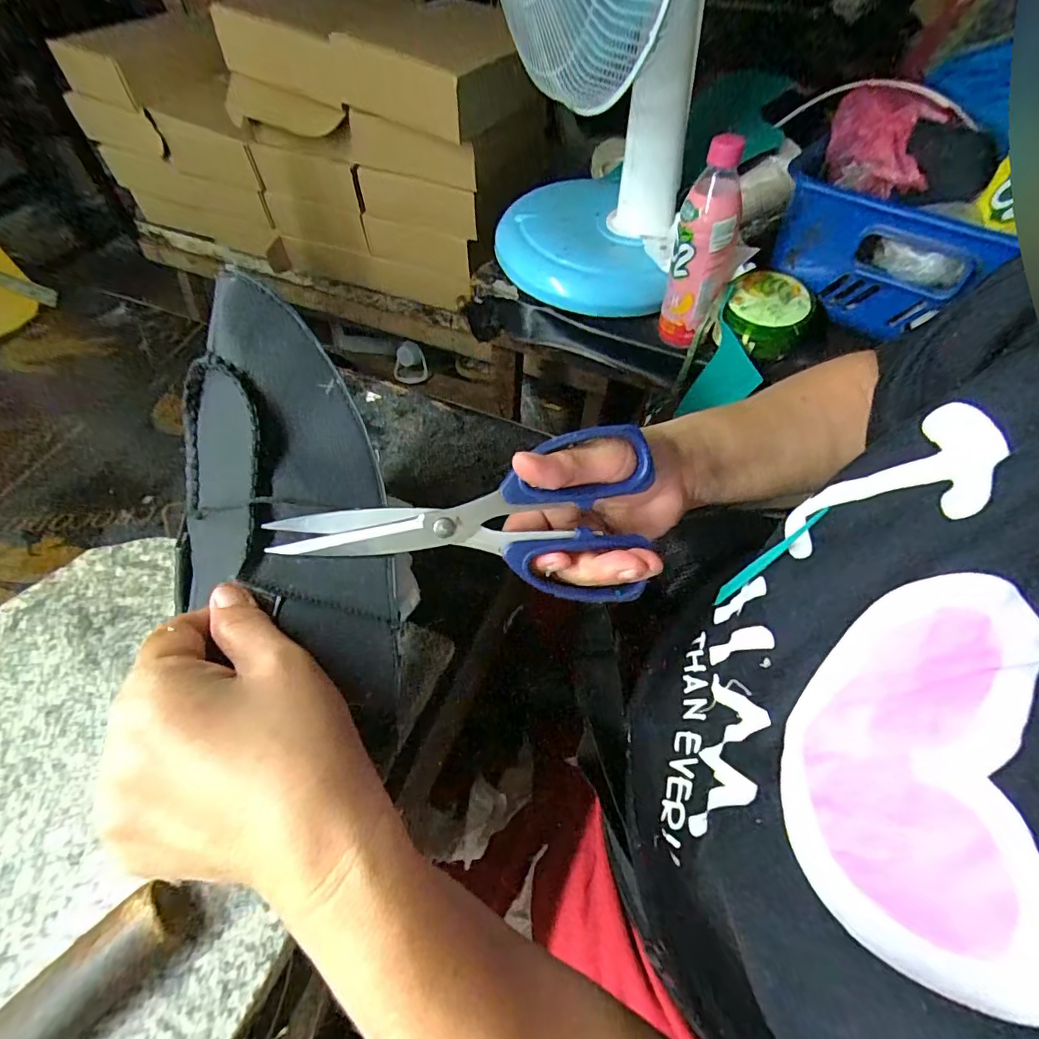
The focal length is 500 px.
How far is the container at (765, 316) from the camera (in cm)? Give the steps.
Edge pixels: (722, 316), (817, 316)
Real size across the line of sight: about 11.2 cm
Size in pixels = 817 - 722 = 95 px
Distance from the camera = focal length * real size / size in pixels = 500 * 11.2 / 95 = 58.9 cm
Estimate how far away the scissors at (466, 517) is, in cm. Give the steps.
Edge pixels: (267, 549), (649, 547)
Real size across the line of sight: about 19.0 cm
Size in pixels = sqrt((649 - 267)^2 + (549 - 547)^2) = 382 px
Distance from the camera = focal length * real size / size in pixels = 500 * 19.0 / 382 = 24.9 cm
